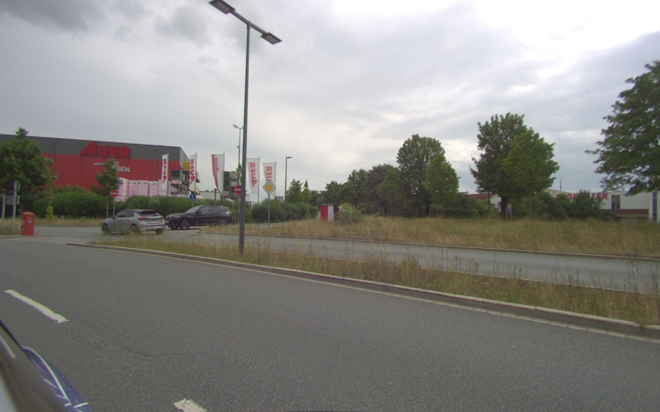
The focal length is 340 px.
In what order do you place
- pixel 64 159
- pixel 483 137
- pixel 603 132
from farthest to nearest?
1. pixel 64 159
2. pixel 483 137
3. pixel 603 132

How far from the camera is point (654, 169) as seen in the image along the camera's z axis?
21.0 meters

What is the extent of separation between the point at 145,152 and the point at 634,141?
193 feet

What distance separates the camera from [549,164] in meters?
24.9

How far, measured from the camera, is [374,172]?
65399 mm

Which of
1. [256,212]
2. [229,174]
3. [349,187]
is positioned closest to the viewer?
[256,212]

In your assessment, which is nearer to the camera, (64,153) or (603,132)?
(603,132)

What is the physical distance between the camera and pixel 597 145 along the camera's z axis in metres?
25.8

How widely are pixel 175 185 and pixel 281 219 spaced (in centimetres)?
1883

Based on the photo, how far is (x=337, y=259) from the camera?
396 inches

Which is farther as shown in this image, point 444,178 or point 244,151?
point 444,178

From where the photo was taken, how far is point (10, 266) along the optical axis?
889 cm

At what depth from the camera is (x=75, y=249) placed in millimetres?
12396

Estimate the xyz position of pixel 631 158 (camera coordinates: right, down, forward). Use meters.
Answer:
(19.97, -2.91, 22.36)

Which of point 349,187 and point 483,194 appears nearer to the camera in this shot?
point 483,194

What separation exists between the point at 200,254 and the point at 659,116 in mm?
28436

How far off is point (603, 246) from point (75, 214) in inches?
1708

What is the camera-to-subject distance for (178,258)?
31.5 ft

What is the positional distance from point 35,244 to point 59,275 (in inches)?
372

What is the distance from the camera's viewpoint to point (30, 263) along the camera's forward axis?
9.35 metres

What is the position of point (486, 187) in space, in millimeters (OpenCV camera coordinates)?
(17588, -1814, 37324)

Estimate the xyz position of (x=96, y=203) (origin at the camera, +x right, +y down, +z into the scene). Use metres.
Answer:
(-24.97, -0.11, 37.57)

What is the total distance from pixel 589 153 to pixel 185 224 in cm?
2979
